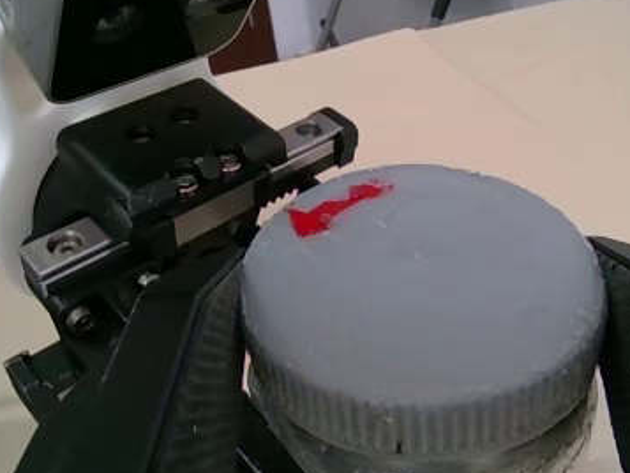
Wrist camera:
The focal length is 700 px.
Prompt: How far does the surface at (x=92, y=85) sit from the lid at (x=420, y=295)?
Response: 70 mm.

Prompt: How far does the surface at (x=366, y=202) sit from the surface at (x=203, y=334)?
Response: 34 mm.

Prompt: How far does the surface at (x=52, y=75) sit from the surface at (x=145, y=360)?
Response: 60 mm.

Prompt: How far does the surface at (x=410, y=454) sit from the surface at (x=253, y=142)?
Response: 79 mm.

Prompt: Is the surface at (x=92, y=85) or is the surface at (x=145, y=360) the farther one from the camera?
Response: The surface at (x=92, y=85).

